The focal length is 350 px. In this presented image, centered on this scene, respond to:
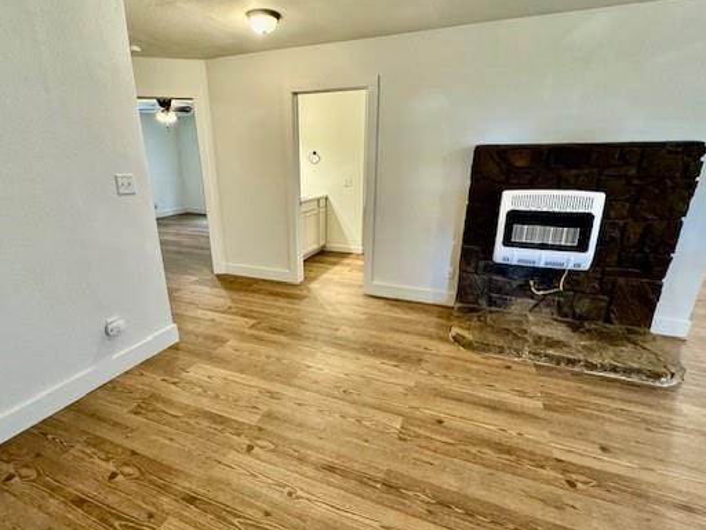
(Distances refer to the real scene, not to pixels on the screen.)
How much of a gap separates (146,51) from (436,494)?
410 cm

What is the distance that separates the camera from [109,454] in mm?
1495

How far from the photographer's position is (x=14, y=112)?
4.90 ft

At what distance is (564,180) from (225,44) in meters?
2.95

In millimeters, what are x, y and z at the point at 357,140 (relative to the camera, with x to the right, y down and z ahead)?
(37, -1675, 4807)

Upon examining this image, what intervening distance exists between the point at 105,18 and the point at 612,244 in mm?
3479

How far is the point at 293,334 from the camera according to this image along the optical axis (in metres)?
2.69

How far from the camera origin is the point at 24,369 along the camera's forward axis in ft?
5.24

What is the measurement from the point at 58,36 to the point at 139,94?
210 cm

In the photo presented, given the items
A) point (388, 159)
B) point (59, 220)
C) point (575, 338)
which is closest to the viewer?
point (59, 220)

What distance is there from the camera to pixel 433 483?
1444mm

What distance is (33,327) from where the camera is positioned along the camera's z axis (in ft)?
5.31

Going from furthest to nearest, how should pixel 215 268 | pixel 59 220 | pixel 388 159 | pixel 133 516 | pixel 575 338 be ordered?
pixel 215 268
pixel 388 159
pixel 575 338
pixel 59 220
pixel 133 516

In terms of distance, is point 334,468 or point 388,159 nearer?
point 334,468

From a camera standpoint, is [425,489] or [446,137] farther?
[446,137]

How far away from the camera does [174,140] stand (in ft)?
26.7

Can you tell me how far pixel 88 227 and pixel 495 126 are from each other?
287 cm

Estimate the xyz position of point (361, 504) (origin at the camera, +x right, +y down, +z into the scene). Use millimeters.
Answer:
(30, 960, 1333)

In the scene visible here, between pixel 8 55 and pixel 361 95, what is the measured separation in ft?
12.6

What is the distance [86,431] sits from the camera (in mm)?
1625

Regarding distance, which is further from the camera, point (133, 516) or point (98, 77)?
point (98, 77)

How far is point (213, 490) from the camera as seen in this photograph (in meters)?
1.35

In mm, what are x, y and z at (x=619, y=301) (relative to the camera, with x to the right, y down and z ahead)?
(1961, 285, 2689)
